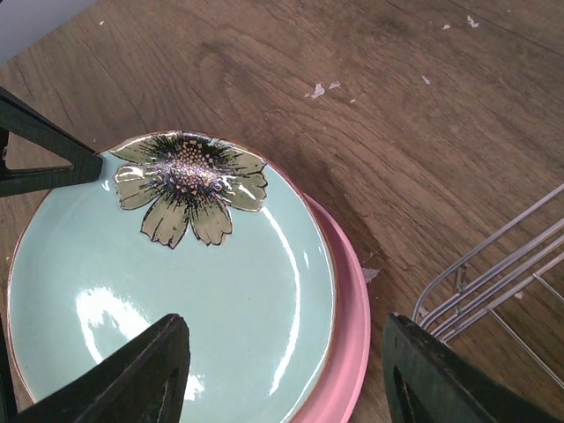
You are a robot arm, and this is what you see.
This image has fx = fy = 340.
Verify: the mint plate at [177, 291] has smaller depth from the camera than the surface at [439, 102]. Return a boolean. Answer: true
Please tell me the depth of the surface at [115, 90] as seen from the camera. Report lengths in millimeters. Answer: 367 millimeters
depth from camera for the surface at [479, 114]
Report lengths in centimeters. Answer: 25.0 centimeters
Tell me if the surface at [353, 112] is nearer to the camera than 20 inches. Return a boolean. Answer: true
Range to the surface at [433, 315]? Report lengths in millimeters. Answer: 203 millimeters
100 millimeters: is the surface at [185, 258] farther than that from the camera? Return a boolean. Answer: true
